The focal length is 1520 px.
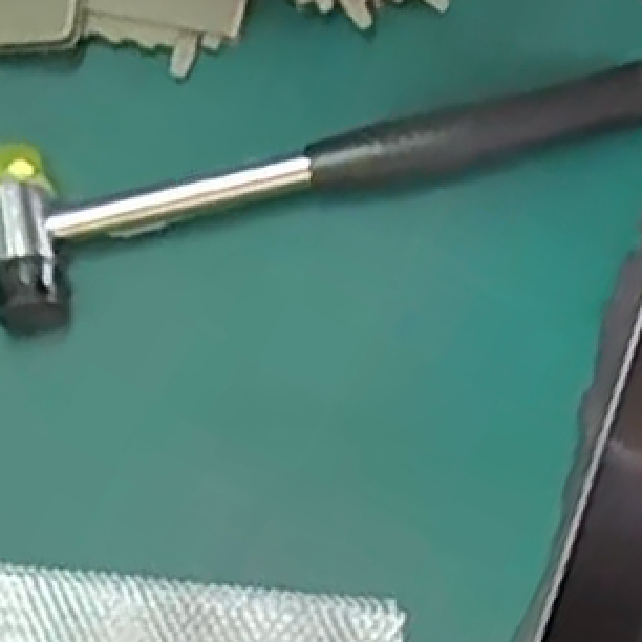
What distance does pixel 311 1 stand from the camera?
21.33 inches

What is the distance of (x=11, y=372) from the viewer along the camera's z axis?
0.52 m

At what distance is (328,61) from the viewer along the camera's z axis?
55.1 centimetres

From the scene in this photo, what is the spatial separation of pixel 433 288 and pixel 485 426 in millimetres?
51

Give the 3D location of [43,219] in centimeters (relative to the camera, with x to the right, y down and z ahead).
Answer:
(-9.2, -3.4, 51.3)

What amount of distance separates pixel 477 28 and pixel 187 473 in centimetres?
18.9

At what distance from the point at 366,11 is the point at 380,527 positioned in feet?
0.60

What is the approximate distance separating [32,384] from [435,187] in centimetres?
15.2

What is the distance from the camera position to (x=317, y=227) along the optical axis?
519mm

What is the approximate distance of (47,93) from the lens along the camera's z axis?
1.791 feet

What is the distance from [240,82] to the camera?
0.55 metres

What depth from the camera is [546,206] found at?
51.9cm

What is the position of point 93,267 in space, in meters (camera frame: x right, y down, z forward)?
(-0.076, -0.018, 0.517)

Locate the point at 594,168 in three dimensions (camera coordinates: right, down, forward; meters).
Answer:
(0.094, -0.052, 0.516)

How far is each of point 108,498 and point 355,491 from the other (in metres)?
0.08

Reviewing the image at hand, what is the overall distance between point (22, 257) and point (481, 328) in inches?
6.11

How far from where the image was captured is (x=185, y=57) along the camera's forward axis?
54.2cm

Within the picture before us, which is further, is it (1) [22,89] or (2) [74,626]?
(1) [22,89]

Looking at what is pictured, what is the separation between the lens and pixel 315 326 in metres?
0.52
